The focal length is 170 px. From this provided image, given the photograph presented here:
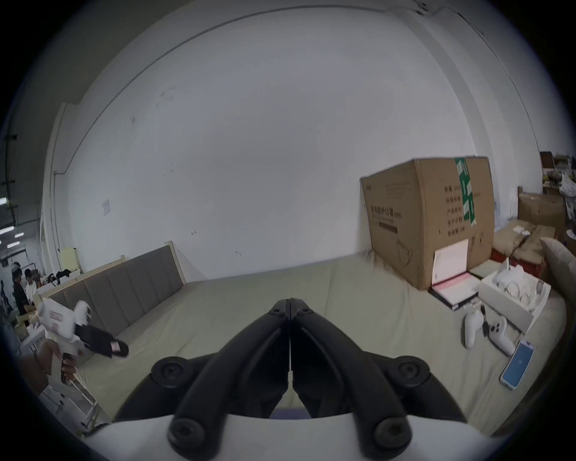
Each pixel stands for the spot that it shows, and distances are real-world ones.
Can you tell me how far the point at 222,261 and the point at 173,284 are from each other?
0.459 meters

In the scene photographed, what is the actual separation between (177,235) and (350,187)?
1356 millimetres

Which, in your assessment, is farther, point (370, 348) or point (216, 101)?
point (216, 101)

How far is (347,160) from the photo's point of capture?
1014 millimetres

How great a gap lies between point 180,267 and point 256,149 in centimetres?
112.8

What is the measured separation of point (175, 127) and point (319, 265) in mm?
1592

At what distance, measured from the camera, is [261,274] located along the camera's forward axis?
3.655ft

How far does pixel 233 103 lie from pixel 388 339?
1.572 meters

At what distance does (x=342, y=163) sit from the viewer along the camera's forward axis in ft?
3.351

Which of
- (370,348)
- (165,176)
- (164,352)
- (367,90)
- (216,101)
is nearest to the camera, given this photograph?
(370,348)

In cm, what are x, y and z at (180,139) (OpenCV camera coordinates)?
(-87.1, -73.9, 107.9)

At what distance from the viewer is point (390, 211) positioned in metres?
0.708

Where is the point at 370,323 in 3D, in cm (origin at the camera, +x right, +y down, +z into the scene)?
(26.1, 29.4, 44.7)

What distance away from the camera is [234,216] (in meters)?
1.140

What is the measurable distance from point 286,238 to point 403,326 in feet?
2.842

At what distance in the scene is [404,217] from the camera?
58.5cm

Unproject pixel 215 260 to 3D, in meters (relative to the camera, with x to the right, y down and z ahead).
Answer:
(-0.552, 0.229, 1.206)

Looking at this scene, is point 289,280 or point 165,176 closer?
point 289,280

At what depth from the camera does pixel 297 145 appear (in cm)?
102.8

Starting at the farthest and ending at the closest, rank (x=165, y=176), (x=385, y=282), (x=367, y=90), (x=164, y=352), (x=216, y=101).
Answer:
(x=165, y=176) > (x=216, y=101) > (x=367, y=90) > (x=385, y=282) > (x=164, y=352)

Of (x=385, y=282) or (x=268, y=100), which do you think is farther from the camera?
(x=268, y=100)

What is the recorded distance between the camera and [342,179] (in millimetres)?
1040

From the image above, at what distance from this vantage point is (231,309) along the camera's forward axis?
72.6cm
